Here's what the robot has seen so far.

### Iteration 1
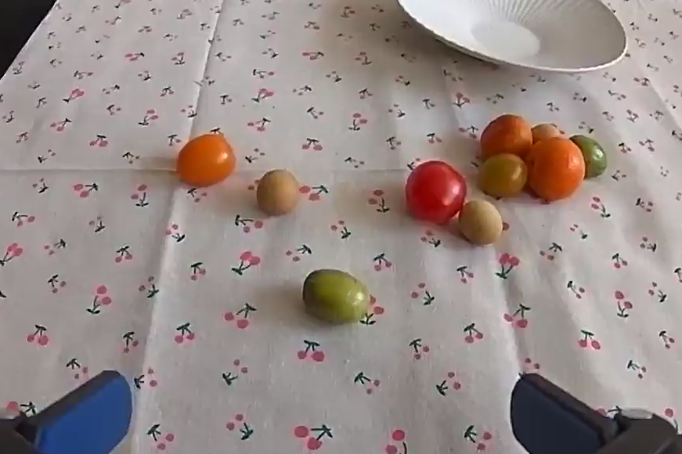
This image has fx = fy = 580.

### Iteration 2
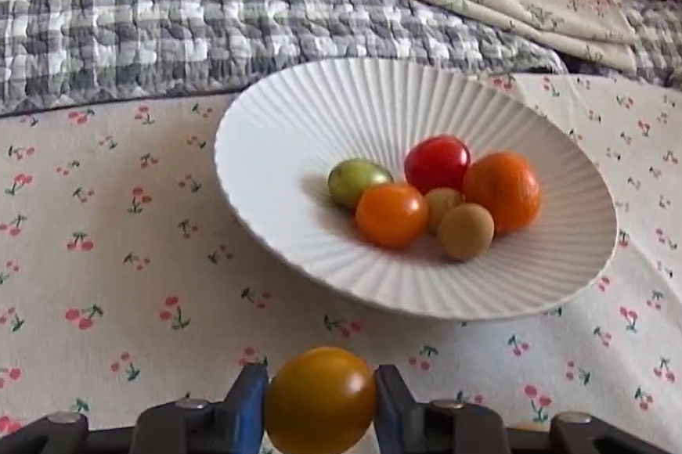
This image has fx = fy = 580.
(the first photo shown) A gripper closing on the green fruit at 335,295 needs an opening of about 3.5 centimetres.
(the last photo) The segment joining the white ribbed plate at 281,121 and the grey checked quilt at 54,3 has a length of 19.5 centimetres.
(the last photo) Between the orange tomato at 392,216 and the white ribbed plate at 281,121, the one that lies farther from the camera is the white ribbed plate.
